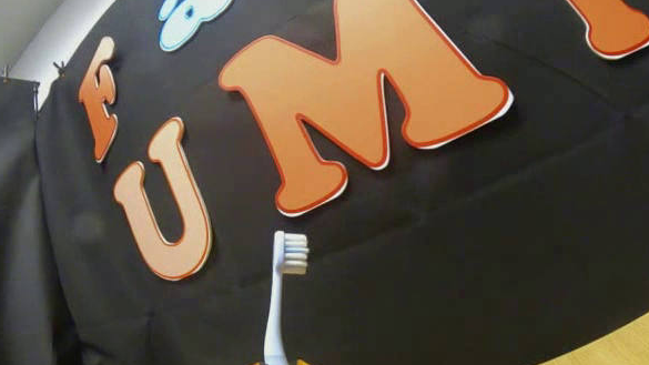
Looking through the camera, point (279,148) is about 53.0cm away.
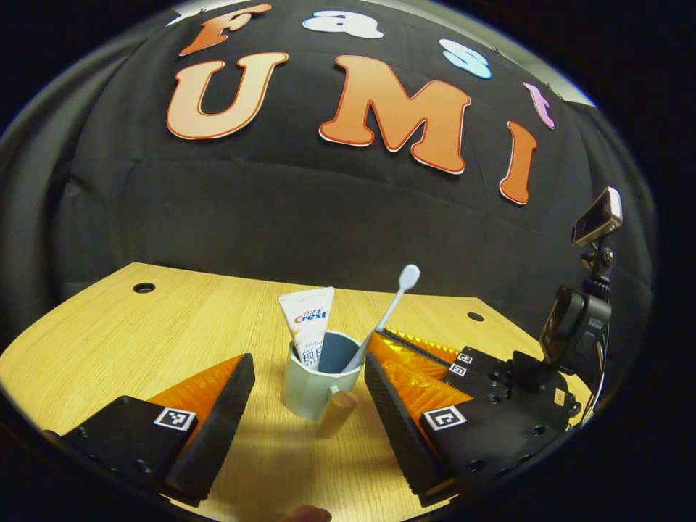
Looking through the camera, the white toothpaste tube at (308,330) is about 18.2cm away.
